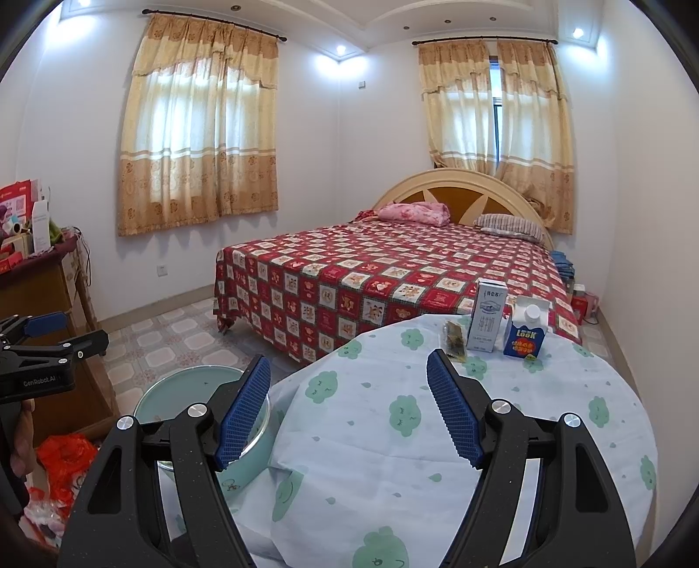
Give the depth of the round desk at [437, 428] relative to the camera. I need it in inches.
12 inches
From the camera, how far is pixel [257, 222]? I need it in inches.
98 inches
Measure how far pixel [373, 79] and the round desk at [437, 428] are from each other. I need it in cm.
351 centimetres
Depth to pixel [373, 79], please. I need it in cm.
254 centimetres
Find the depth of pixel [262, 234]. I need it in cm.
258 centimetres
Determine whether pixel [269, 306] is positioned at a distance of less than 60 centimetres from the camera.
no
